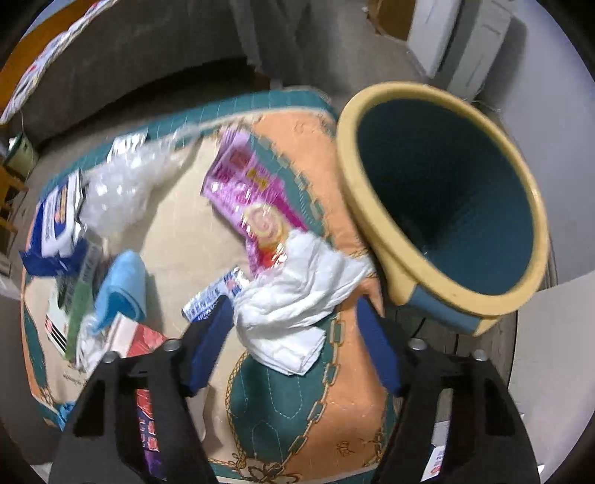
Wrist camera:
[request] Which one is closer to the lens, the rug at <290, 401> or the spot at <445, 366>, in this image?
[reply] the spot at <445, 366>
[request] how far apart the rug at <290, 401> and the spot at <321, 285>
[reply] ~8.1 cm
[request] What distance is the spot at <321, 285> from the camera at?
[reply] ~13.1 cm
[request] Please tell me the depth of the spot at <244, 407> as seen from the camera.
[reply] ~12.3 cm
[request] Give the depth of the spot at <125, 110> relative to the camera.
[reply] ~61.7 cm
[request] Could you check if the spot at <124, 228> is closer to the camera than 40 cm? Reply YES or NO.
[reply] YES
